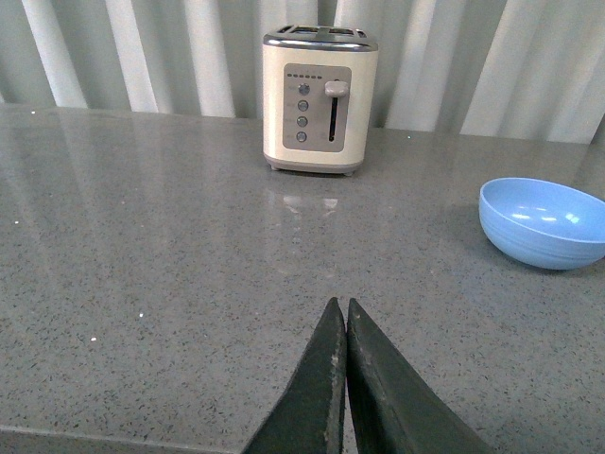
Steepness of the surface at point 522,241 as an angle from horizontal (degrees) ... 73°
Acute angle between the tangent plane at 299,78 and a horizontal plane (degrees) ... 88°
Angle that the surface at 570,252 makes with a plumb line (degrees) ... 12°
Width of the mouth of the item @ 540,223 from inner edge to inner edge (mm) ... 127 mm
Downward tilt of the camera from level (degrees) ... 31°
